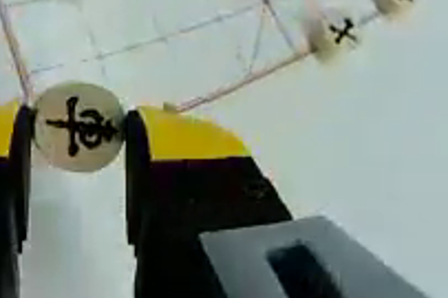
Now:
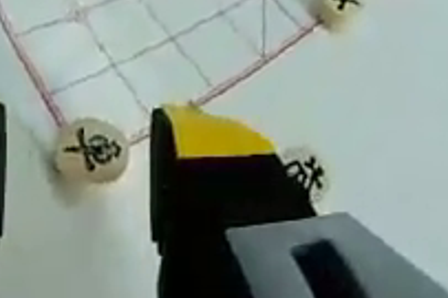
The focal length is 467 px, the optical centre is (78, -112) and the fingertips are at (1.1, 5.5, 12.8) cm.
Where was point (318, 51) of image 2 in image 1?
[308, 79]
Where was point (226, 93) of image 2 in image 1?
[207, 104]
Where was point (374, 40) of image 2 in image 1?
[366, 75]
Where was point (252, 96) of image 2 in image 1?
[233, 111]
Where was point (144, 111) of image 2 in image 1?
[121, 109]
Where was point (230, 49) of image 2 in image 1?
[220, 60]
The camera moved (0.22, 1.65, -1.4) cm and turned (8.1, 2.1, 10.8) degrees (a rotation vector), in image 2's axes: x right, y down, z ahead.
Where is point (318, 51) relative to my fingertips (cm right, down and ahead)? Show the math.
In image 1: (308, 79)
Lens distortion: large, but it mostly cancels out here
Without the rotation = (308, 79) rotated by (-8.1, -2.1, -10.8) degrees = (340, 108)
Parallax in y = 108 - 51 = 57 px
Pixels from centre = 108 - (-112) = 220 px
Depth = (focal length × move down - pixels from centre × move ahead) / parallax = (467 × 1.65 - 220 × (-1.4)) / 57 = (770.55 - (-308)) / 57 = 1078.55 / 57 = 18.9 cm
Right of the camera ≈ 11.3 cm
Down from the camera ≈ 7.7 cm
Offset = (right, down, depth) - fingertips = (11.3, 7.7, 18.9) - (1.1, 5.5, 12.8) = (10.2, 2.2, 6.1) cm
Would closing now pinch that exact spot? no
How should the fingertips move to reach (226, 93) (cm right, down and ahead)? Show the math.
In image 1: (207, 104)
Lens distortion: large, but it mostly cancels out here
Without the rotation = (207, 104) rotated by (-8.1, -2.1, -10.8) degrees = (245, 157)
Parallax in y = 157 - 93 = 64 px
Pixels from centre = 157 - (-112) = 269 px
Depth = (focal length × move down - pixels from centre × move ahead) / parallax = (467 × 1.65 - 269 × (-1.4)) / 64 = (770.55 - (-376.6)) / 64 = 1147.15 / 64 = 17.9 cm
Right of the camera ≈ 6.4 cm
Down from the camera ≈ 8.8 cm
Offset = (right, down, depth) - fingertips = (6.4, 8.8, 17.9) - (1.1, 5.5, 12.8) = (5.3, 3.3, 5.1) cm
Would closing now pinch that exact spot? no
